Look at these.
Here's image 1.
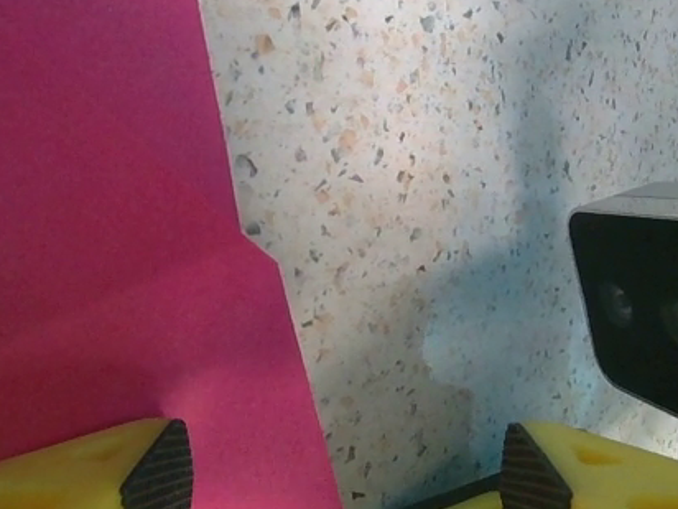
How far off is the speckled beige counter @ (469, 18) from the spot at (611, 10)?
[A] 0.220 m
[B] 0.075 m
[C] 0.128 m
B

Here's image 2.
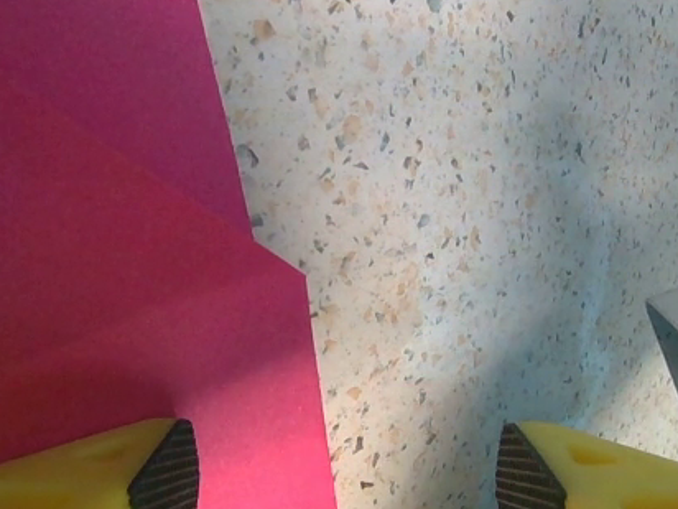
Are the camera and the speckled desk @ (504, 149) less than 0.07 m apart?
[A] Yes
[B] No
B

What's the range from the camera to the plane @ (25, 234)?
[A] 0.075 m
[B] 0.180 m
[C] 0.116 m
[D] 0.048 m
A

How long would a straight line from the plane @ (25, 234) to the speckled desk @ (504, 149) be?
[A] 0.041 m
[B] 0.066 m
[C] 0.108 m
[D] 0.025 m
C

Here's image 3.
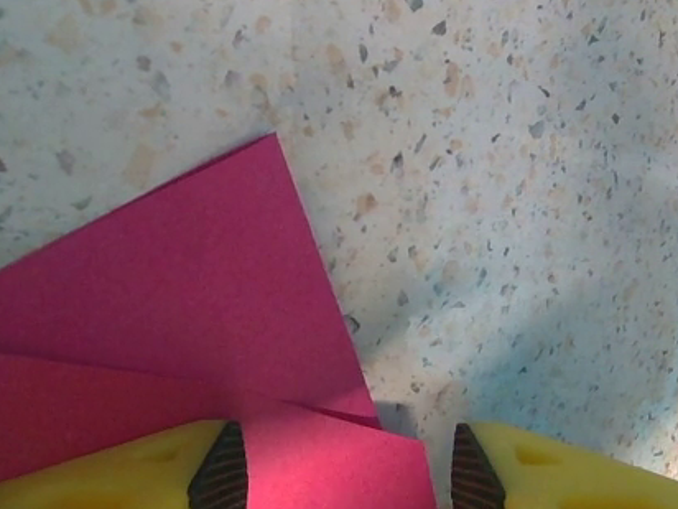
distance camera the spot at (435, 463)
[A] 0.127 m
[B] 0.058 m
A

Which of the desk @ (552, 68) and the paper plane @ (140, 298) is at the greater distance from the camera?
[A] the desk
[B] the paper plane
A

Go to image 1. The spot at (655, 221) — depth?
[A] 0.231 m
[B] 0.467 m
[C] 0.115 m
C

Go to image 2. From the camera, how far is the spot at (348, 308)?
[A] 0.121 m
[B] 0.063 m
A

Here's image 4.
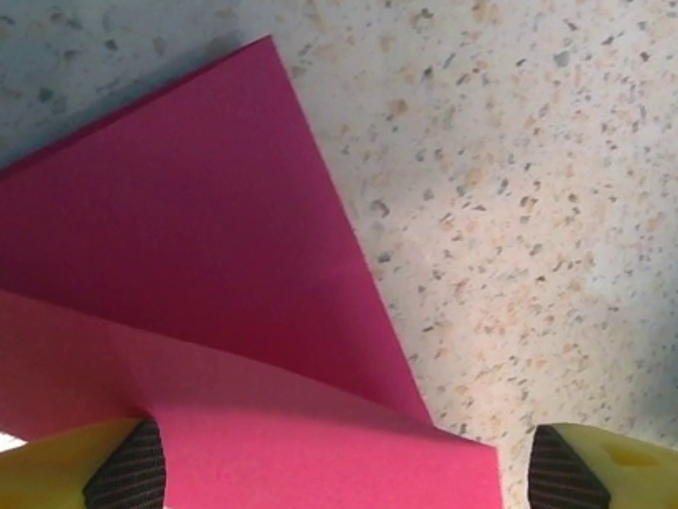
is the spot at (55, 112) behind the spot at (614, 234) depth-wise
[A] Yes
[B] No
B

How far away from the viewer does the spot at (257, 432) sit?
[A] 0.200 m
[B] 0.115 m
B

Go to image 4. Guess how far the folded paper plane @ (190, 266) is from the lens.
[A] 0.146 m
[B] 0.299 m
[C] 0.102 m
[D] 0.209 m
C

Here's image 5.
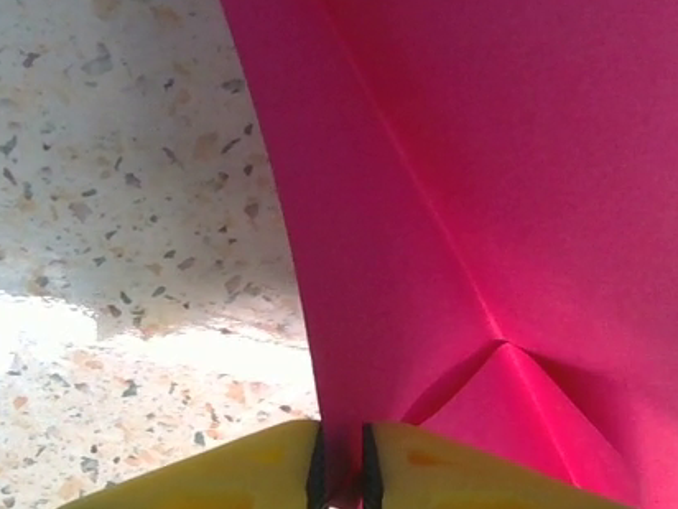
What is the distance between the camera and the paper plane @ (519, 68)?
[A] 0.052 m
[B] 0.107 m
B

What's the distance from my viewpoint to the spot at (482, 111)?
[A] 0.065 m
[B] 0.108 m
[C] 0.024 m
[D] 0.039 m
B

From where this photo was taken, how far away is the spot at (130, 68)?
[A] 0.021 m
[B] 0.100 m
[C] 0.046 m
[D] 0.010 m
B

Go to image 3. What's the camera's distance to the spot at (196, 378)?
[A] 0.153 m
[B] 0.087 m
B

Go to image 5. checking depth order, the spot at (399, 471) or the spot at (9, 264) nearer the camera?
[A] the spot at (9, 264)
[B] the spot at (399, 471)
B

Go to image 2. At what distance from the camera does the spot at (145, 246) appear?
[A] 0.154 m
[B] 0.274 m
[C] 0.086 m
C

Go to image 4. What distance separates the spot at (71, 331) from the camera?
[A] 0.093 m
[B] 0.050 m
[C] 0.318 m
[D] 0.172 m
A

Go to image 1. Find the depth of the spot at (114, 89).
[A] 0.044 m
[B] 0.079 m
B

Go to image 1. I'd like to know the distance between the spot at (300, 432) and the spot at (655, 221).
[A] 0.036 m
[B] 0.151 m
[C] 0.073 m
C

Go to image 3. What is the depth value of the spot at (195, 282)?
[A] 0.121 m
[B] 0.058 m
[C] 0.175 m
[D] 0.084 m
D

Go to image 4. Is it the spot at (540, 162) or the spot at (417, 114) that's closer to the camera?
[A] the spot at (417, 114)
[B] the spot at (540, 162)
A

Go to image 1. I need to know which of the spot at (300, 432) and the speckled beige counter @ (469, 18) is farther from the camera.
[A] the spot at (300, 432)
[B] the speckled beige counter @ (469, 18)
B

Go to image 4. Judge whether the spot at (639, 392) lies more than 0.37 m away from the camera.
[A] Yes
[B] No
B

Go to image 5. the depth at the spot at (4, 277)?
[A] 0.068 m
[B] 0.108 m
B

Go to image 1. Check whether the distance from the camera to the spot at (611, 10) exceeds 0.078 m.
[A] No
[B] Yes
B

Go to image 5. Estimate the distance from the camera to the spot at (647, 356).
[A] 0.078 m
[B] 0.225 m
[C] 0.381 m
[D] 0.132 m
D

